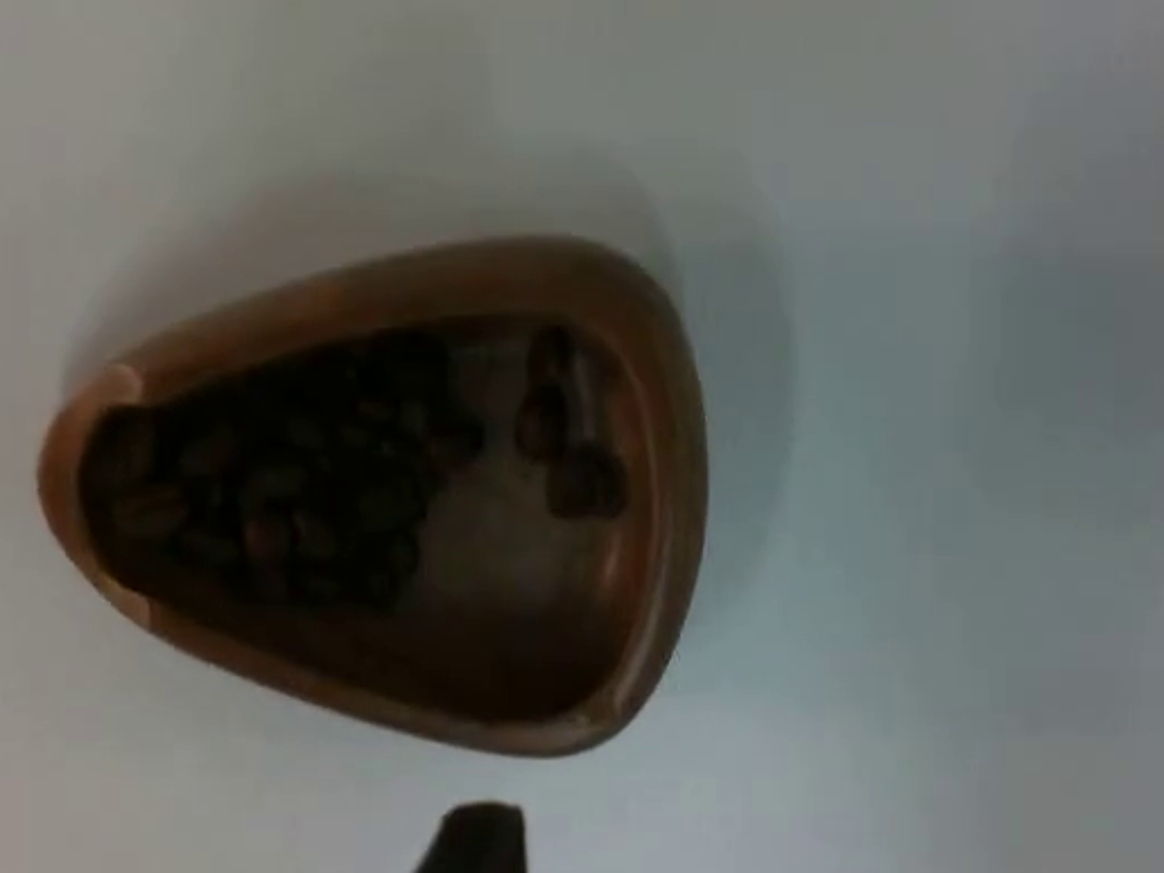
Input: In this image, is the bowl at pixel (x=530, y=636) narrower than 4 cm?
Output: No
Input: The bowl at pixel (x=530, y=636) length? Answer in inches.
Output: 3.8 in
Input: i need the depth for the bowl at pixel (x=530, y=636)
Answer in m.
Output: 0.216 m
